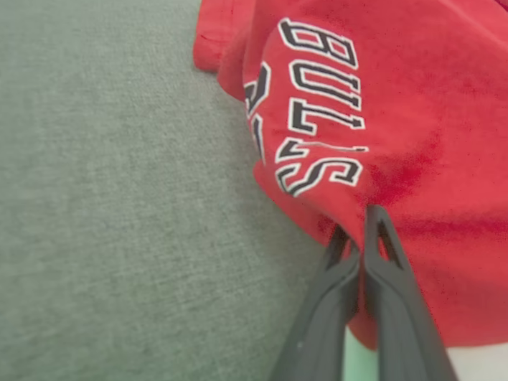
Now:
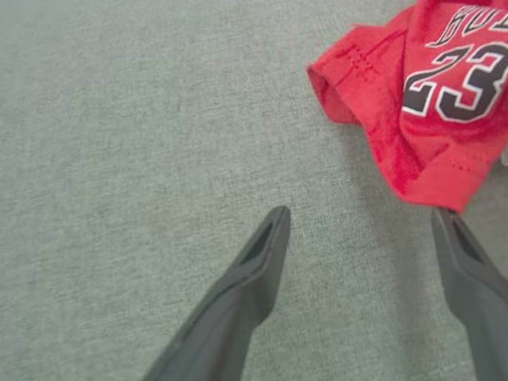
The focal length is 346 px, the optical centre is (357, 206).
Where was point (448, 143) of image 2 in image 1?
moved
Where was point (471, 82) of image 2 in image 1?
moved
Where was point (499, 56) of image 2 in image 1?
moved
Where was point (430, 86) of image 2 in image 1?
moved
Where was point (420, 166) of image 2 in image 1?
moved
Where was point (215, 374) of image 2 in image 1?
on the gripper
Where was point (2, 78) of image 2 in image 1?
out of view
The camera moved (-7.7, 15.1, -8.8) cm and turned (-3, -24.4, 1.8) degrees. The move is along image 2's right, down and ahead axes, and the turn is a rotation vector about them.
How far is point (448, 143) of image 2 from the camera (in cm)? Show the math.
Match in image 1: it moved, so can't triangulate
Depth: about 11.4 cm
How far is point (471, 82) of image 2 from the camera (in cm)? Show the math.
Match in image 1: it moved, so can't triangulate
Depth: about 11.1 cm
